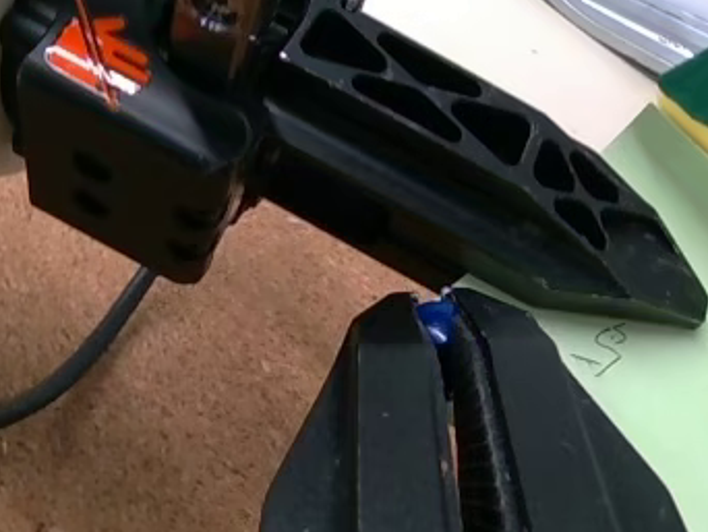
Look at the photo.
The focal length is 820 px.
Guess how far pixel column 162, row 193 is from the lens. Report lengths in inches. No need to be exact. Answer in JSON.
Answer:
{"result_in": 4}
From the camera's point of view, is pixel column 114, row 154 or pixel column 692, row 261 farther away? Answer in JSON.
Answer:
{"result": "pixel column 692, row 261"}
Please give distance of pixel column 112, row 323 from pixel column 692, row 261. Report lengths in inches. No need to be exact. Answer in JSON.
Answer:
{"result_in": 6}
What's the distance between pixel column 586, row 373 and pixel column 551, row 7 (inches)? No need to be exact. Answer in JSON.
Answer:
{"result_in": 25}
Which one is closer to the lens, pixel column 112, row 323 or pixel column 586, row 373, in this image? Answer in JSON.
Answer:
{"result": "pixel column 586, row 373"}
